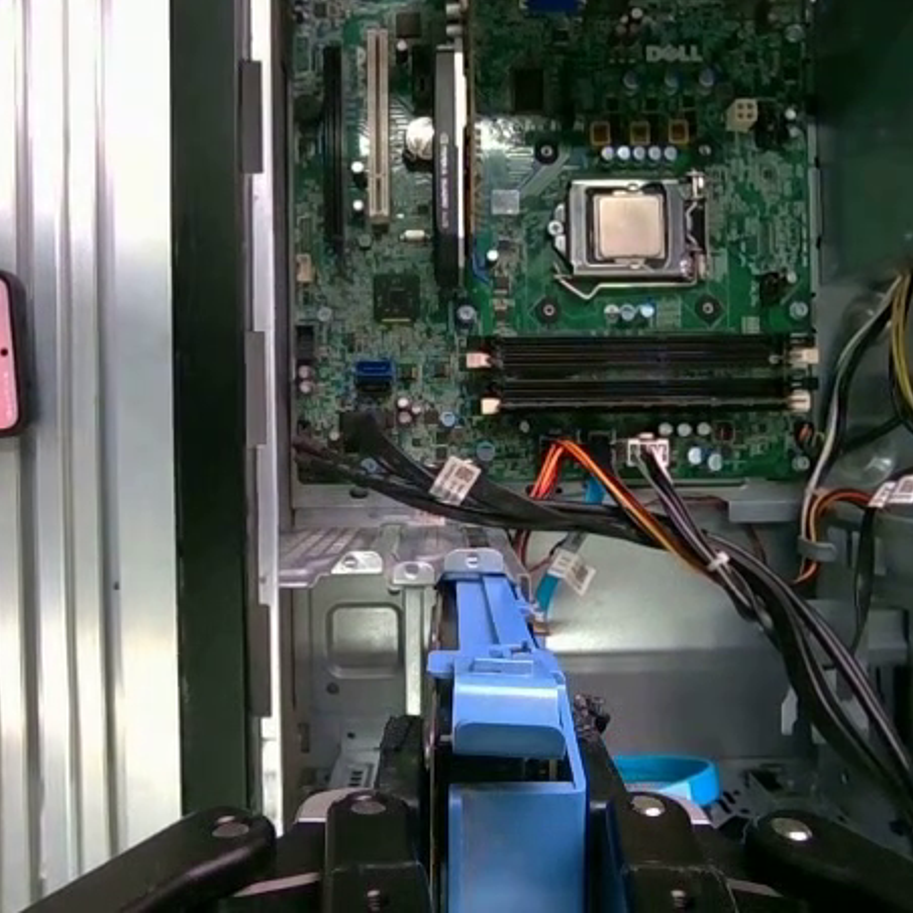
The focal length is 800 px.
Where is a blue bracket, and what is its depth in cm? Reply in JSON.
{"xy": [518, 833], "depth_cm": 11.7}
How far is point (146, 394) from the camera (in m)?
0.390
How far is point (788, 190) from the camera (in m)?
0.375
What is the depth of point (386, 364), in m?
0.370
